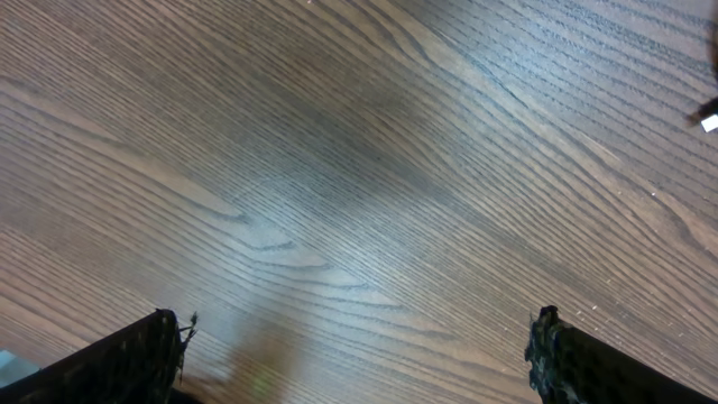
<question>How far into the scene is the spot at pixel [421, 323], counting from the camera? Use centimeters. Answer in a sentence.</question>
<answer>In camera coordinates, the spot at pixel [421, 323] has a depth of 27.8 centimeters.</answer>
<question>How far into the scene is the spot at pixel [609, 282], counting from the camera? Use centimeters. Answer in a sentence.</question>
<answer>In camera coordinates, the spot at pixel [609, 282] has a depth of 24.7 centimeters.</answer>
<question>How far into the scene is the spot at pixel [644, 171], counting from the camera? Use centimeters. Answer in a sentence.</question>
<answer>In camera coordinates, the spot at pixel [644, 171] has a depth of 21.6 centimeters.</answer>
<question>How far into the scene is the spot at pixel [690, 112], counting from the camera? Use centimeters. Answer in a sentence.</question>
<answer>In camera coordinates, the spot at pixel [690, 112] has a depth of 20.1 centimeters.</answer>
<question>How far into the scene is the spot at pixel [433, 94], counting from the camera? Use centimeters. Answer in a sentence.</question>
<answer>In camera coordinates, the spot at pixel [433, 94] has a depth of 21.2 centimeters.</answer>
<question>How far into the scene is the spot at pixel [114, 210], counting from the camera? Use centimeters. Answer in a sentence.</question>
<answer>In camera coordinates, the spot at pixel [114, 210] has a depth of 26.7 centimeters.</answer>
